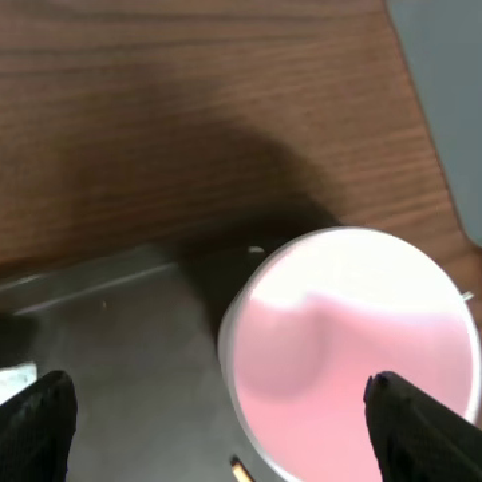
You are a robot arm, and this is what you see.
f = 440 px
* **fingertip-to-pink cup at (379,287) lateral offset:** right 5.1 centimeters
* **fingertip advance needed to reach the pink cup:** 4.9 centimeters
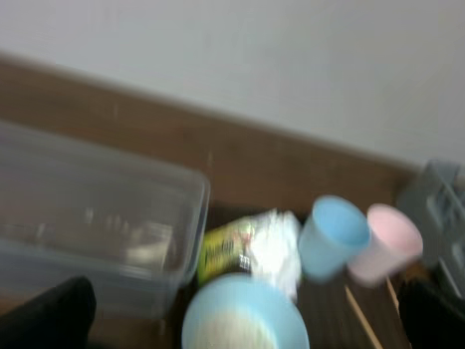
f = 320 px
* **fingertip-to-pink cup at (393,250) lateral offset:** right 16.9 centimeters
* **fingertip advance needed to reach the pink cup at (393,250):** 23.1 centimeters
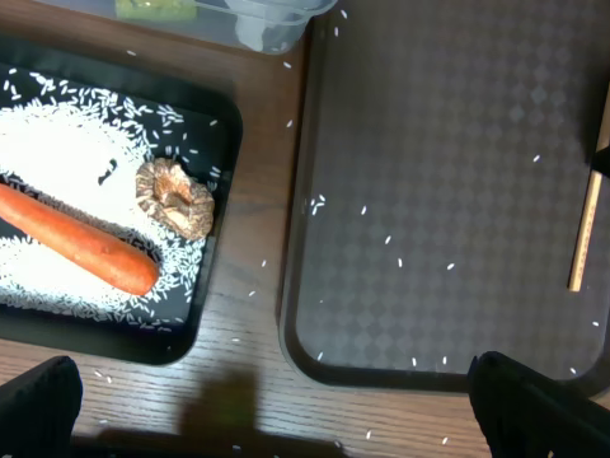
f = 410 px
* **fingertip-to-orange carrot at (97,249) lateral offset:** left 12.0 centimeters
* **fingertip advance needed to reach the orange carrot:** 17.0 centimeters
